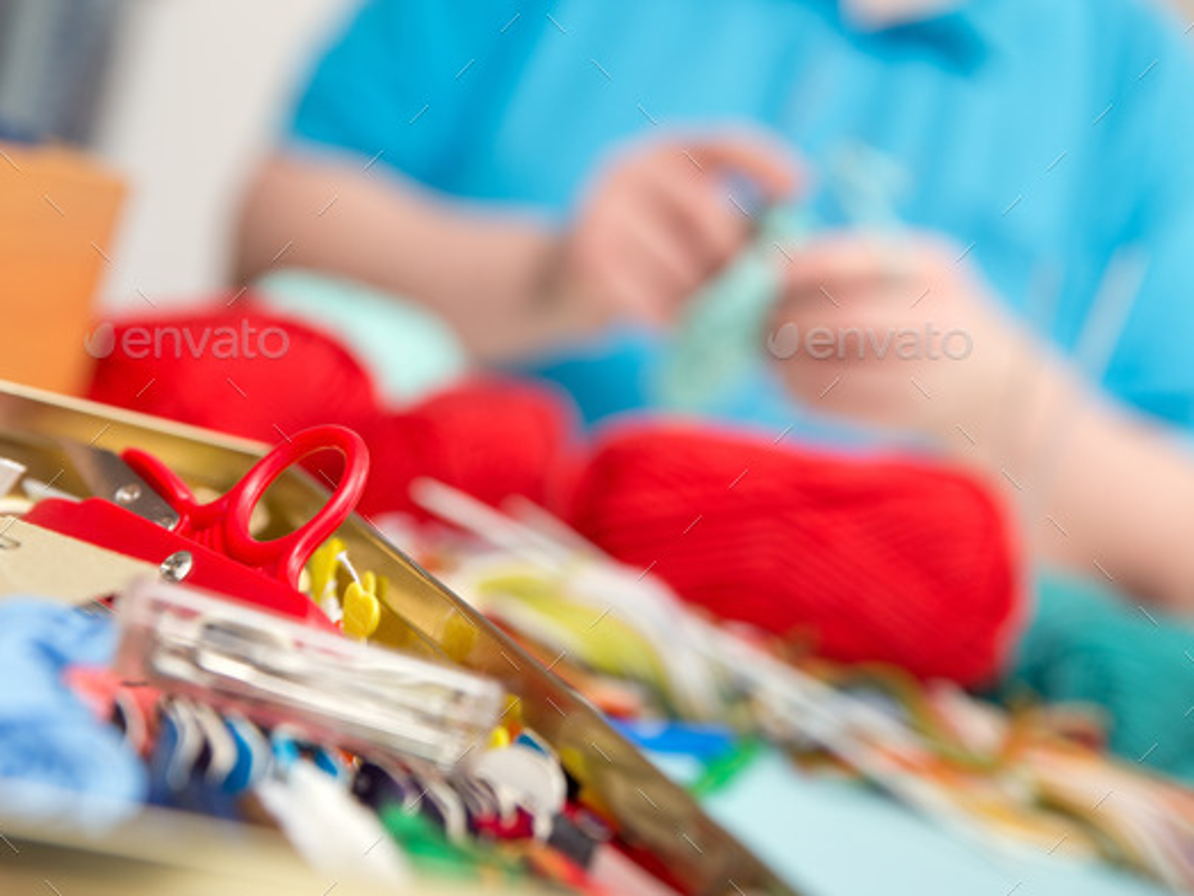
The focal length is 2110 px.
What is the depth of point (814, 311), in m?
0.918
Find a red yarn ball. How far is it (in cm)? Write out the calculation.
Position in the image: (810, 543)
Endpoints: (582, 475), (1015, 607)
Size in pixels = √((1015 − 582)² + (607 − 475)²) = 453 px
True size ≈ 14.4 cm
Depth = focal length × true size ÷ size in pixels = 2110 × 14.4 ÷ 453 = 67.1 cm
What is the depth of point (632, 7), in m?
1.248
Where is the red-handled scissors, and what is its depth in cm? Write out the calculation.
Position in the image: (219, 523)
Endpoints: (23, 518), (352, 509)
Size in pixels = √((352 − 23)² + (518 − 509)²) = 329 px
True size ≈ 6.5 cm
Depth = focal length × true size ÷ size in pixels = 2110 × 6.5 ÷ 329 = 41.7 cm
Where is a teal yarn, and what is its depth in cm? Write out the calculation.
Position in the image: (372, 331)
Endpoints: (267, 274), (461, 377)
Size in pixels = √((461 − 267)² + (377 − 274)²) = 220 px
True size ≈ 8.8 cm
Depth = focal length × true size ÷ size in pixels = 2110 × 8.8 ÷ 220 = 84.4 cm
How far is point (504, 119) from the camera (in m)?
1.223
